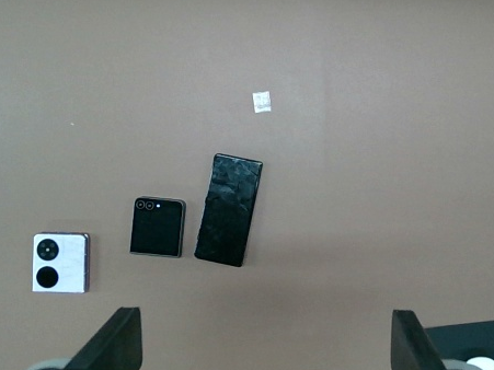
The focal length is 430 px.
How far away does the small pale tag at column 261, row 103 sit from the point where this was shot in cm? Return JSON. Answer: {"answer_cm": 63}
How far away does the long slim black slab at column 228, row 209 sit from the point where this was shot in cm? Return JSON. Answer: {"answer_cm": 62}
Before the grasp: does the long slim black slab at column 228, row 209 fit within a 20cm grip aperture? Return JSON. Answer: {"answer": true}
